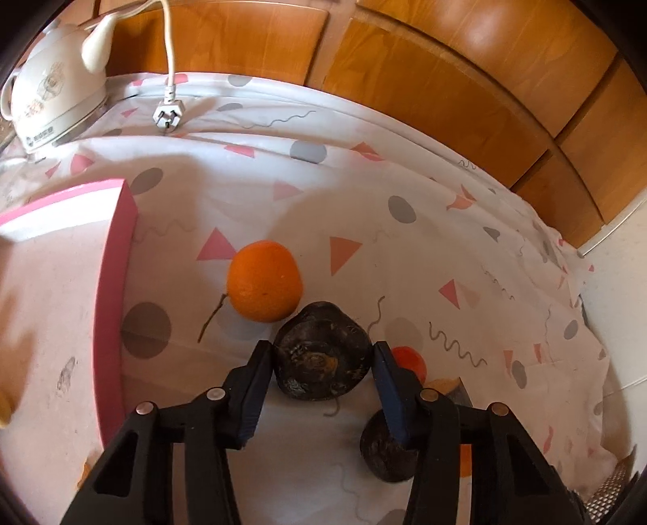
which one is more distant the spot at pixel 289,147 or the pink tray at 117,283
The spot at pixel 289,147 is further away.

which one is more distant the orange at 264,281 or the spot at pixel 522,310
The spot at pixel 522,310 is further away.

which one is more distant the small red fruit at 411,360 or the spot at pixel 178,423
The small red fruit at 411,360 is further away.

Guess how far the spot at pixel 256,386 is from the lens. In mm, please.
Looks like 85 mm.

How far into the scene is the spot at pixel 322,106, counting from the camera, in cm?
I'd estimate 25.0 cm.

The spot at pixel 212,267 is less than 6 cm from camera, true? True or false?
false

